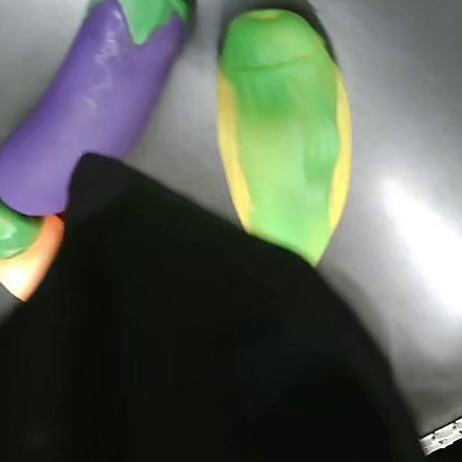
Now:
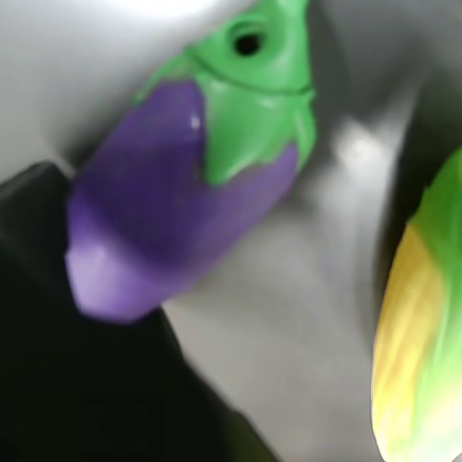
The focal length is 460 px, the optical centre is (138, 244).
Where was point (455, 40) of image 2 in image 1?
out of view
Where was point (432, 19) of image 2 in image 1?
out of view
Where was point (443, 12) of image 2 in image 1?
out of view
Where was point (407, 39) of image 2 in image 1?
out of view
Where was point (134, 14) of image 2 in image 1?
out of view
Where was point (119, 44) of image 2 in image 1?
out of view
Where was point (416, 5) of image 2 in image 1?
out of view
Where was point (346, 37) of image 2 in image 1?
out of view
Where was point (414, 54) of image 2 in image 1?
out of view
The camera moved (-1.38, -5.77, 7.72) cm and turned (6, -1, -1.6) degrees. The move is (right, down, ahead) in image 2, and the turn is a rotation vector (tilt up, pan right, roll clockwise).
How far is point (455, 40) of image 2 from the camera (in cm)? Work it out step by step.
Same point in image 1: out of view, so can't triangulate
Depth ~ 6.3 cm
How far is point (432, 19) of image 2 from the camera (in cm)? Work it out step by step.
Same point in image 1: out of view, so can't triangulate
Depth ~ 6.3 cm
